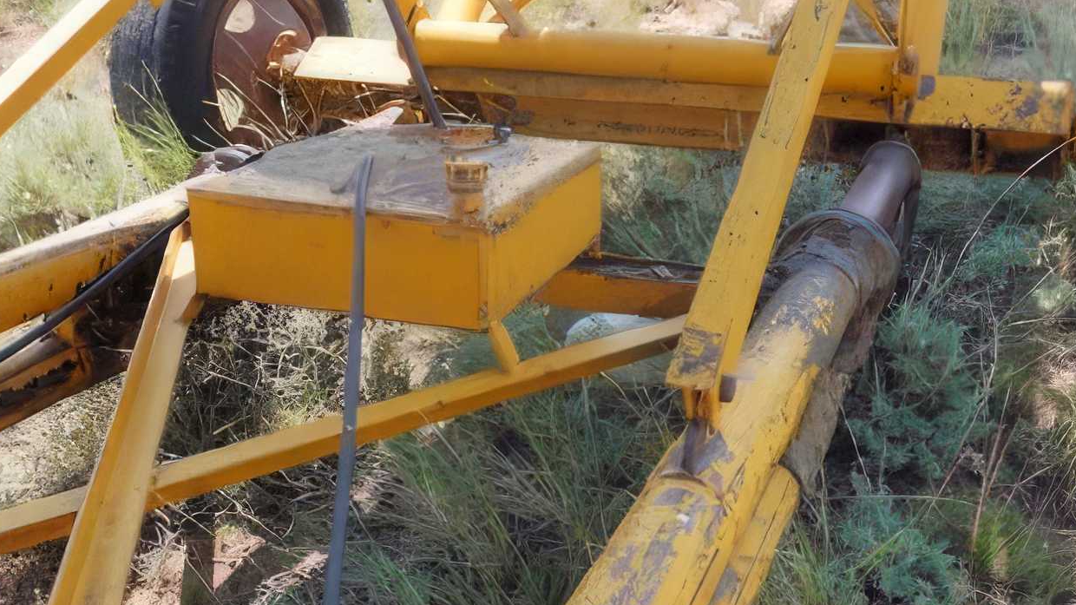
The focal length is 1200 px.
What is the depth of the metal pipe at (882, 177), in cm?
303.9
